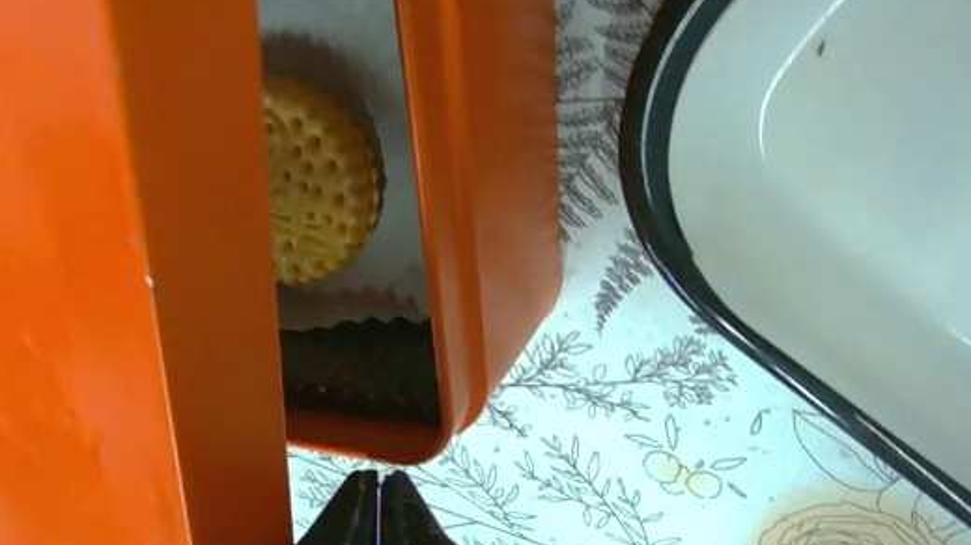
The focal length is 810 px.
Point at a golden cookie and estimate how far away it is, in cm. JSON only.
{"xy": [325, 180], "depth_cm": 17.9}
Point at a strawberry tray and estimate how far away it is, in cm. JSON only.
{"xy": [893, 124], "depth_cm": 13.9}
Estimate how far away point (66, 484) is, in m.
0.111
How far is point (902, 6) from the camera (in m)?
0.130
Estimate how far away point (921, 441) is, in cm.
16.3
